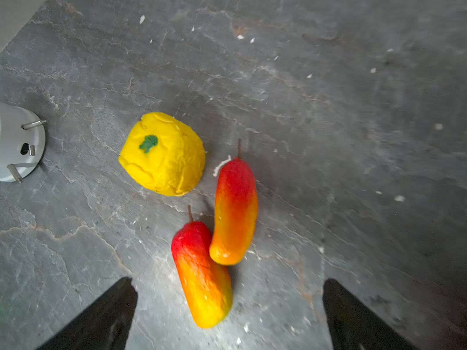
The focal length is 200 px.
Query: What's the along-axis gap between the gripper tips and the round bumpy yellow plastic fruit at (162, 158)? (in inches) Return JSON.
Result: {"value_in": 2.9}
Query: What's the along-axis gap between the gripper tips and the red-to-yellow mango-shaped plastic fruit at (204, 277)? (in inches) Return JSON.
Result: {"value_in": 1.8}
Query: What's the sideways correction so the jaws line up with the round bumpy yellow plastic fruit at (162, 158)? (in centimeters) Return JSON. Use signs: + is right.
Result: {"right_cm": -5.0}
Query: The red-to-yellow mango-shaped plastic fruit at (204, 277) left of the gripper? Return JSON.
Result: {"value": true}
